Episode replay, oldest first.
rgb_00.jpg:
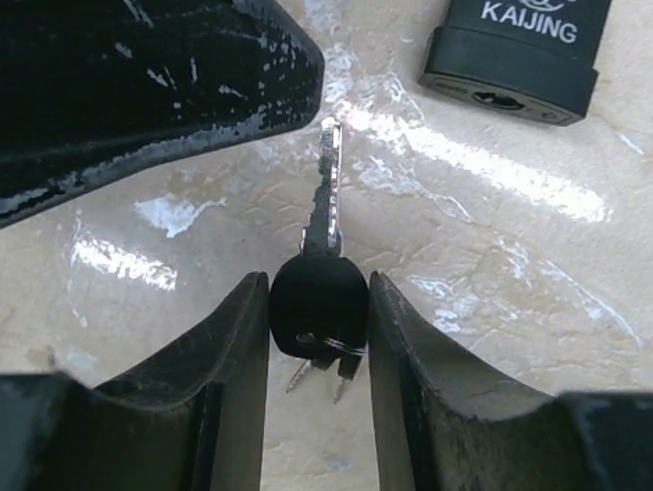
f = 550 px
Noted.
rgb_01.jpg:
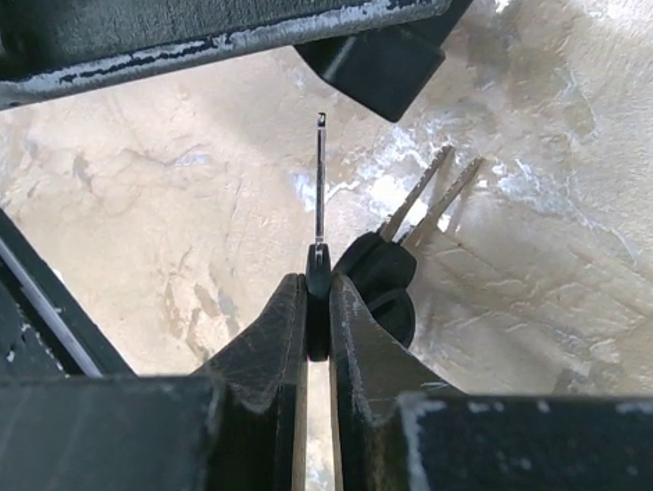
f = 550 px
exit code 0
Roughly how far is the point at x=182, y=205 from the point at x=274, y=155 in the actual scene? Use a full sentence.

The distance of the point at x=182, y=205 from the point at x=274, y=155 is about 2.4 inches.

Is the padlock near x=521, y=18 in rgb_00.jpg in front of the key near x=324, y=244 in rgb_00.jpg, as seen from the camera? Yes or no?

No.

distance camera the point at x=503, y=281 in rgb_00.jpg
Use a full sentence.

The estimated depth of the point at x=503, y=281 in rgb_00.jpg from the camera is 8.2 inches.

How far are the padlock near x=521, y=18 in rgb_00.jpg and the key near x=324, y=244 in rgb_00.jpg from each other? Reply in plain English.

Straight-line distance, the padlock near x=521, y=18 in rgb_00.jpg to the key near x=324, y=244 in rgb_00.jpg: 4.0 inches.

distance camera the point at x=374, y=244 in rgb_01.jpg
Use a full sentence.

The z-distance from the camera to the point at x=374, y=244 in rgb_01.jpg is 6.8 inches.

